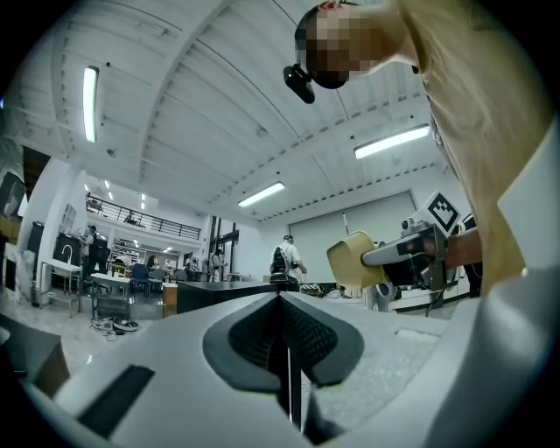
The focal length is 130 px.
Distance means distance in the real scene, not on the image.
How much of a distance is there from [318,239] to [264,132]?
9.763 ft

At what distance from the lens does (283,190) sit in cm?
307.1

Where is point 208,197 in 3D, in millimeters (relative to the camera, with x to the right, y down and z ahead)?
(-1821, -750, 3214)

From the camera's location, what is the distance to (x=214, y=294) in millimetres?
340

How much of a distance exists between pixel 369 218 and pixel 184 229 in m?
5.935

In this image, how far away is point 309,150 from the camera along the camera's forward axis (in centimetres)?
181.4

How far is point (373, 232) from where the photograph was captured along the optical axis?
2.905 metres

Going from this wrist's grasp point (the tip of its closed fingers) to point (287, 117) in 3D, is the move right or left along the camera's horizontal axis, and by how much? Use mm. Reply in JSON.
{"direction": "right", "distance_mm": 123}

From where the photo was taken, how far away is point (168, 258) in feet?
13.388

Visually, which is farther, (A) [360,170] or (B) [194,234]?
(B) [194,234]

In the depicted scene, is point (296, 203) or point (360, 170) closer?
point (360, 170)

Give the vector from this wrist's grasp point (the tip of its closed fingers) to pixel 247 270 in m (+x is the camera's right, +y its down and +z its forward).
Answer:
(-1.138, 1.637, 4.581)

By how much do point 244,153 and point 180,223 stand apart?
384.6cm

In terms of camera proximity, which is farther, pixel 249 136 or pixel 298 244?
pixel 298 244

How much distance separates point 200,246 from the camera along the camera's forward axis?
15.144 feet

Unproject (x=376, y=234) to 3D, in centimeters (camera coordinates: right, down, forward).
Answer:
(249.1, 21.4, 285.0)

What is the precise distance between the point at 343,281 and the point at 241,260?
5121mm

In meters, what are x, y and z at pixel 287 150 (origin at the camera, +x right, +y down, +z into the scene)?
(0.162, -1.238, 1.976)

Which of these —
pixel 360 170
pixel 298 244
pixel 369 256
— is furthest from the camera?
pixel 298 244

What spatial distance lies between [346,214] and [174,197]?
449.5 cm

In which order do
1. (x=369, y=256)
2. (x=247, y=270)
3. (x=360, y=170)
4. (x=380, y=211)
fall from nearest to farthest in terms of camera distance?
(x=369, y=256)
(x=360, y=170)
(x=380, y=211)
(x=247, y=270)

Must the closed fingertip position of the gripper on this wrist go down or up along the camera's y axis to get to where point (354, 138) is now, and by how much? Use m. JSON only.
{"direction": "up", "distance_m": 1.434}

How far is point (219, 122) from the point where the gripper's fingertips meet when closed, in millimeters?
2138

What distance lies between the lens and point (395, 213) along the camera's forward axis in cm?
265.2

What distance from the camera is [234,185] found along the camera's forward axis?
9.088ft

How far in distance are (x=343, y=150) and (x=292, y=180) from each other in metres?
1.177

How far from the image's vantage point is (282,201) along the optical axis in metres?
3.581
